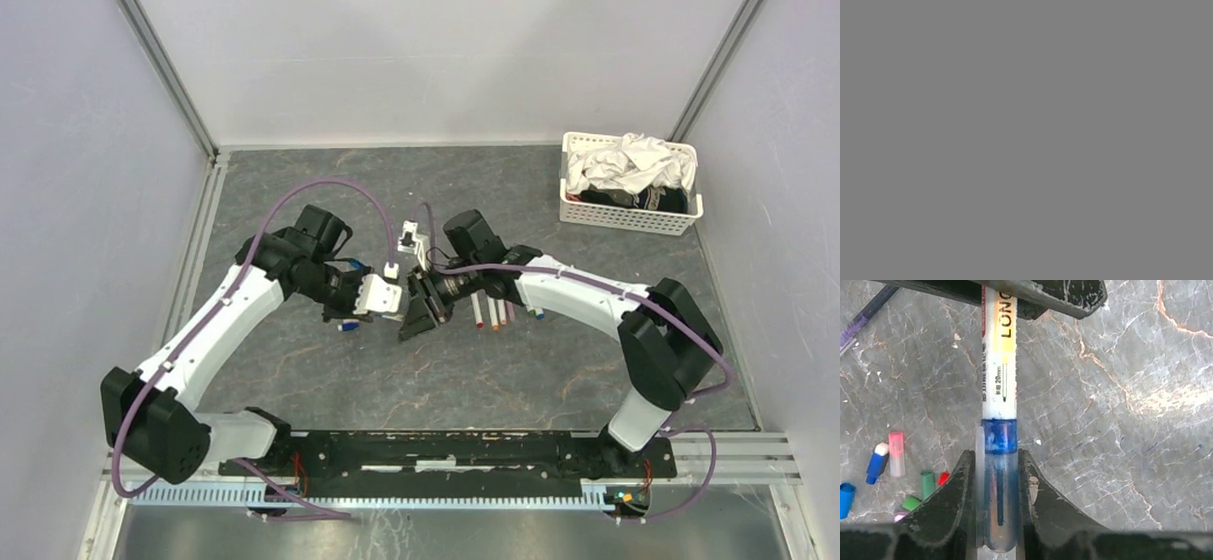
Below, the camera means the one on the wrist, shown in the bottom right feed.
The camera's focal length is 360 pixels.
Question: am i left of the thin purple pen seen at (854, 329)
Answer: no

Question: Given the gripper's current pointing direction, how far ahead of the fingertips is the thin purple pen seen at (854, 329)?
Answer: about 16.6cm

